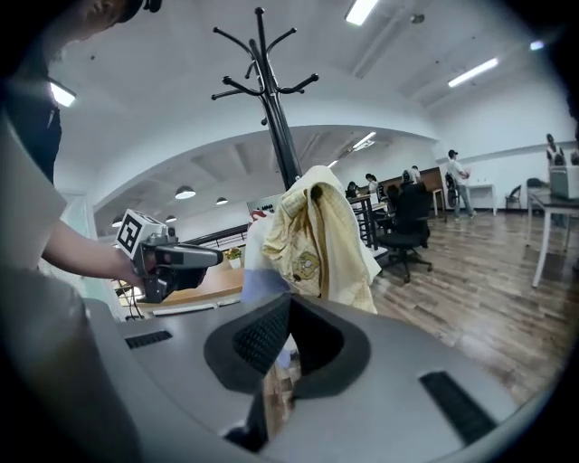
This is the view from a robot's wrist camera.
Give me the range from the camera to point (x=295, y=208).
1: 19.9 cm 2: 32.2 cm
1
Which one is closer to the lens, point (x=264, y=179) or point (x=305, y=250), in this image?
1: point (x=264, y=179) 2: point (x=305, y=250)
2
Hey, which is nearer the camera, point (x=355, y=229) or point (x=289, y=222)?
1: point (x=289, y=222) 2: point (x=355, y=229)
2
